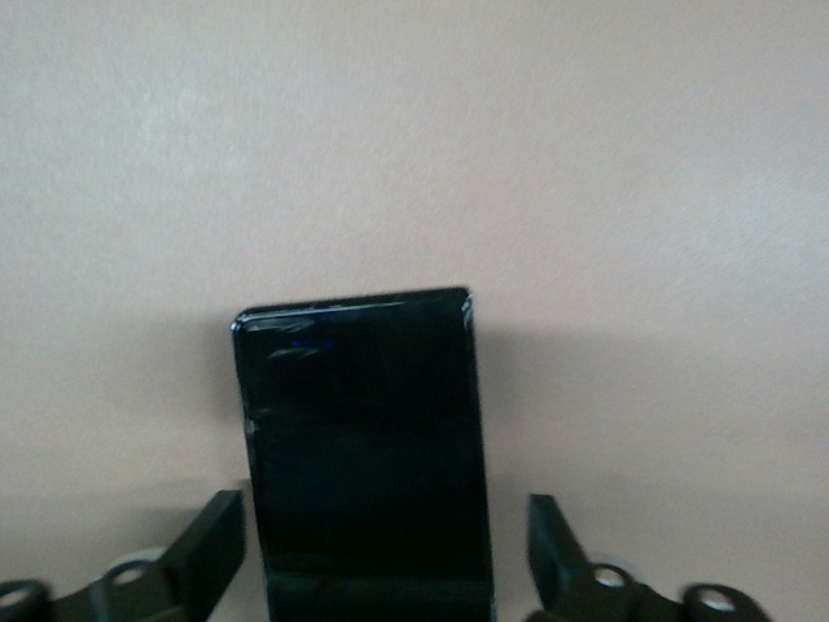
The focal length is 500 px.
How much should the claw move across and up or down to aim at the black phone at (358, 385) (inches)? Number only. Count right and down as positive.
(-0.3, -1.7)
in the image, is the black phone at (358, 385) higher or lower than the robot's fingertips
higher
